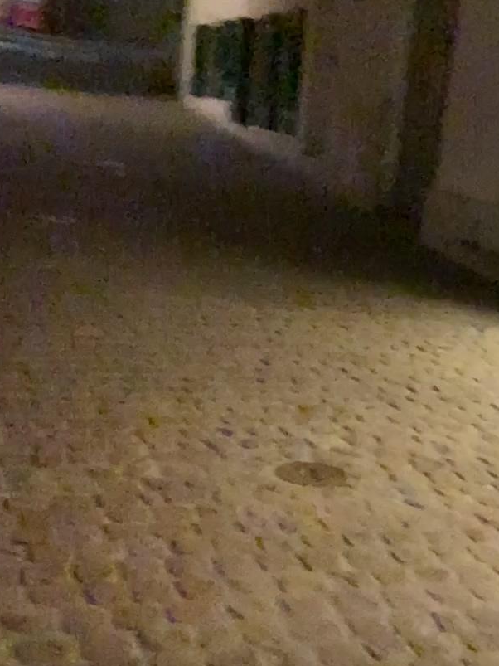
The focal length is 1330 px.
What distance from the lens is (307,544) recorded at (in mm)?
3068

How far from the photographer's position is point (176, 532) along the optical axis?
10.1ft

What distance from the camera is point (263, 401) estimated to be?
4142 mm

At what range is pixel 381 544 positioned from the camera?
310cm

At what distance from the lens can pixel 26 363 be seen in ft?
14.2
